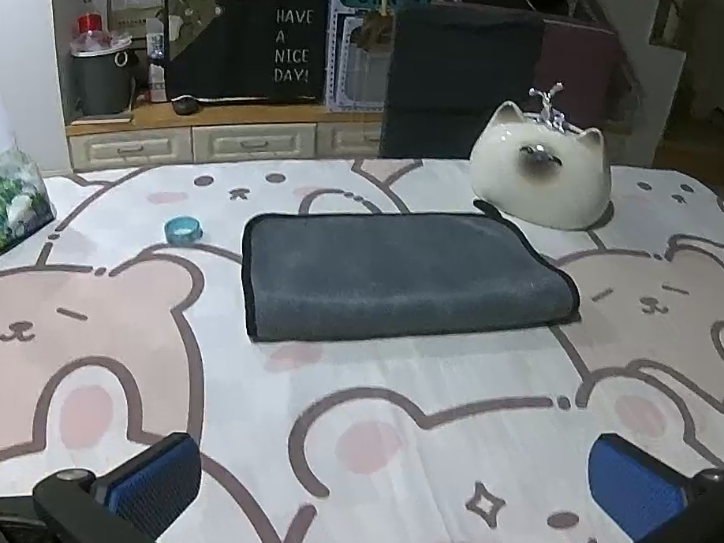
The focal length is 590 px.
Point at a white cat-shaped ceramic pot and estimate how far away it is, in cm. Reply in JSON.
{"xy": [543, 188], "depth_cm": 64.3}
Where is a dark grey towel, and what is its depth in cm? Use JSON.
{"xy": [401, 275], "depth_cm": 54.2}
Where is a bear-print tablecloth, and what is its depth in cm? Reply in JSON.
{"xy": [81, 342], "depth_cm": 44.4}
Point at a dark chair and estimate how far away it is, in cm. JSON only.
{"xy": [460, 82], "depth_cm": 132.4}
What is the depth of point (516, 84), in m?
1.369
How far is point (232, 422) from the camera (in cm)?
40.6
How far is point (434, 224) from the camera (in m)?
0.634
